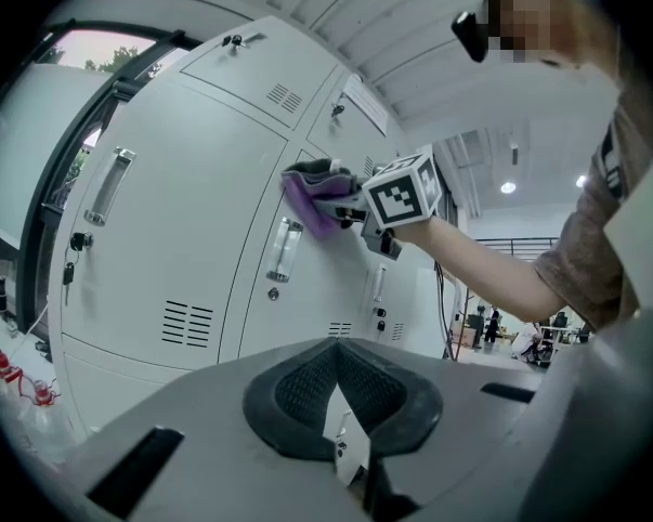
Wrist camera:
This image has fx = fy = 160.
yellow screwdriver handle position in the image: Not in the image
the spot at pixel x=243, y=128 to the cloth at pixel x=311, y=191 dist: 7 in
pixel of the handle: x=283, y=250
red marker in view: False
